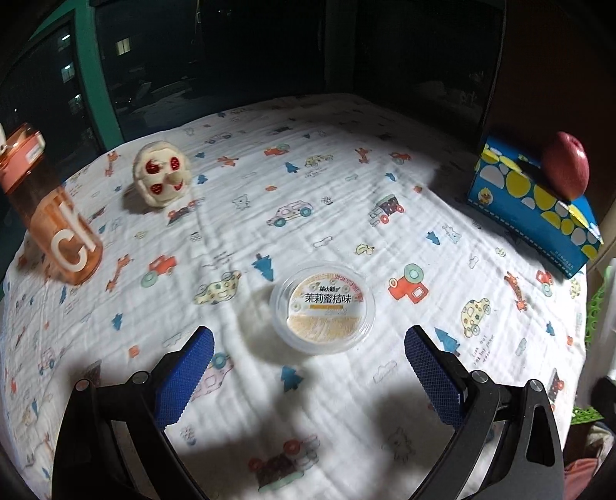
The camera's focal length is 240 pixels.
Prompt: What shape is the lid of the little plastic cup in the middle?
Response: Round

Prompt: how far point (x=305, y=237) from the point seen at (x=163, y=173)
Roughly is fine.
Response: 191 millimeters.

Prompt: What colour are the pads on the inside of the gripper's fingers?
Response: Blue

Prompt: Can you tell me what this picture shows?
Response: A two-fingered gripper reaches over a bed-like surface covered in a patterned white cloth, with a small sealed plastic cup, a bottle, a pale object with red patches, and a tissue-style box with a reddish fruit-like object on top.

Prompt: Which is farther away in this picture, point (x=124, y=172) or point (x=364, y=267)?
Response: Point (x=124, y=172).

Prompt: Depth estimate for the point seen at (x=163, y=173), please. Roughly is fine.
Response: 233 millimeters.

